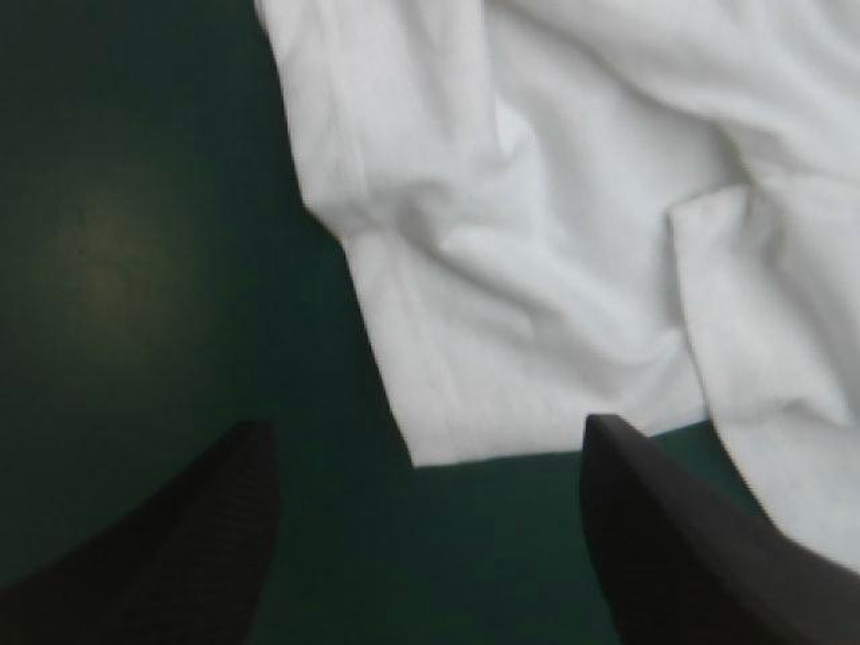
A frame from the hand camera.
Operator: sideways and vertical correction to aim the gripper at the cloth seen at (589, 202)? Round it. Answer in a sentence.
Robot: For the TCP to aim directly at the cloth seen at (589, 202), the required in-plane correction is 5 centimeters right and 2 centimeters up.
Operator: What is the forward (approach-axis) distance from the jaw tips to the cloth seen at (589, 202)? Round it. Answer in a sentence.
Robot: The approach depth from the fingertips to the cloth seen at (589, 202) is about 11 centimeters.
